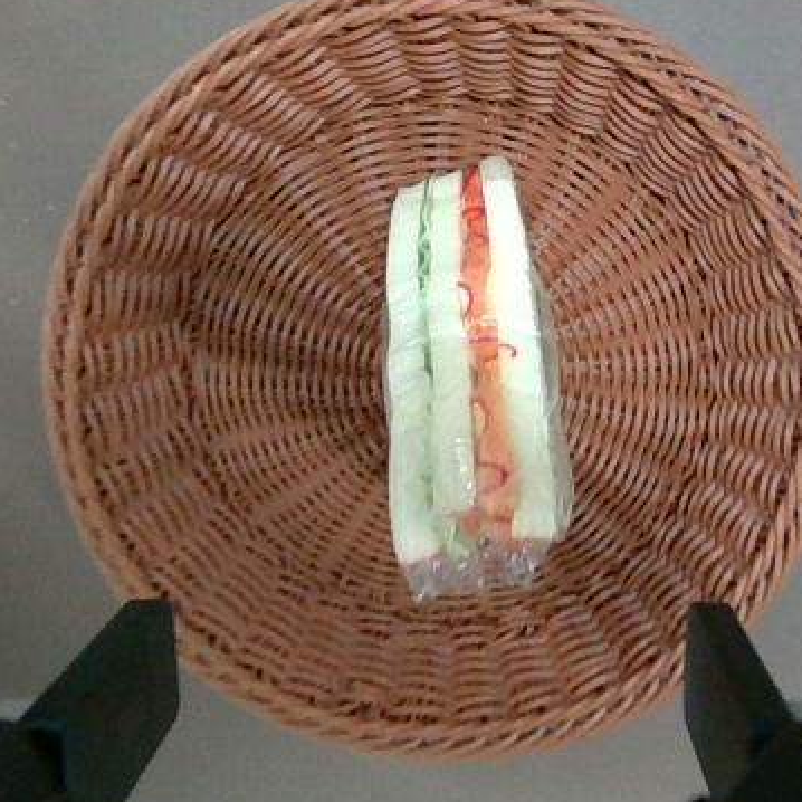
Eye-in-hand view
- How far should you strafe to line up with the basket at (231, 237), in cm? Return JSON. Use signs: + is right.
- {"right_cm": -9.6}
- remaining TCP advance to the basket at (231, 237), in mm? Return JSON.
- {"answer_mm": 198}
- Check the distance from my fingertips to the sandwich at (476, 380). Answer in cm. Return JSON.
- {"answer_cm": 10.7}
